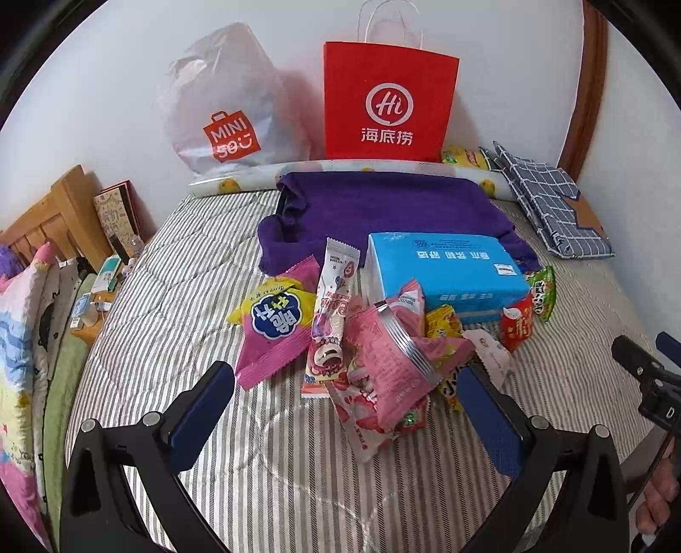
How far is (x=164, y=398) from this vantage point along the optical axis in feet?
0.594

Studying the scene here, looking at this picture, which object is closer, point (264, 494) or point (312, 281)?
point (264, 494)

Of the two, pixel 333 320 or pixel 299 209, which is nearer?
pixel 333 320

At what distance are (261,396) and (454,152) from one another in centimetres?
58.6

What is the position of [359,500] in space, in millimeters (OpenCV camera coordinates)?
(10, 151, 141)

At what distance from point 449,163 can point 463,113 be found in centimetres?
16.1

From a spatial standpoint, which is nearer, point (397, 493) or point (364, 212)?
point (397, 493)

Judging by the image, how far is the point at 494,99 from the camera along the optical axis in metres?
0.424

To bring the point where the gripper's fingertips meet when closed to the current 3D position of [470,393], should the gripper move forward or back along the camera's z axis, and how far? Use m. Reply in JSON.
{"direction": "back", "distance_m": 0.040}

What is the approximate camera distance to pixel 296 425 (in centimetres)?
18.1

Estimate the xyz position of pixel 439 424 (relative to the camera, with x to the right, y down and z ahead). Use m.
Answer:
(0.075, 0.109, 0.182)

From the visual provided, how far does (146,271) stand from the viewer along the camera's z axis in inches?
11.52

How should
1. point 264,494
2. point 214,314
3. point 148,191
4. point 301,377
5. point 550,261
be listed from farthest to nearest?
point 148,191 → point 550,261 → point 214,314 → point 301,377 → point 264,494

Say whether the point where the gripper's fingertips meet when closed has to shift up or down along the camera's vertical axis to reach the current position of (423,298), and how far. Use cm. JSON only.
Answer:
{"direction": "up", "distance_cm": 2.8}

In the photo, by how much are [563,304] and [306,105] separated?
23.31 inches

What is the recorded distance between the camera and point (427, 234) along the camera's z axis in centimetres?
25.4

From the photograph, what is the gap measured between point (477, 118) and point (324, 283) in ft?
1.935

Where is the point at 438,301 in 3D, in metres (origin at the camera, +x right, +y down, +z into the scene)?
(0.077, 0.010, 0.210)

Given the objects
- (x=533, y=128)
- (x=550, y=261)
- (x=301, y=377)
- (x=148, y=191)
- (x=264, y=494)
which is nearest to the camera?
(x=264, y=494)

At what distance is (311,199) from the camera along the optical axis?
40.0 cm

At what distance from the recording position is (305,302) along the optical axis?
7.72 inches

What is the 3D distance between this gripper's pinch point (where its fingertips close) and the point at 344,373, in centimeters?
7.2

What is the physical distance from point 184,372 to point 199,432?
0.169 meters

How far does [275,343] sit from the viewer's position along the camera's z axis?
0.185 m

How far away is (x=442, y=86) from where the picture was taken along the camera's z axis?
330mm

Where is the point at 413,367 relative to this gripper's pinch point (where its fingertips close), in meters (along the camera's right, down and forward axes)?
(0.041, 0.013, 0.019)

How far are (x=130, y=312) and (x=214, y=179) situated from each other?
0.279m
